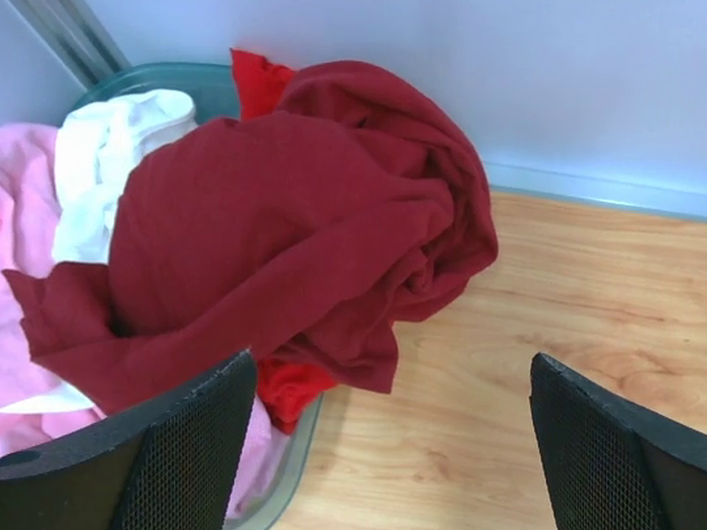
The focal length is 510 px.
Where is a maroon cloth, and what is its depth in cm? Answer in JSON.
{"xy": [326, 219], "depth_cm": 27.0}
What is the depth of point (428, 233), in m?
0.29
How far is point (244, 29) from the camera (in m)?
0.37
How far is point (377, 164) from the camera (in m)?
0.29
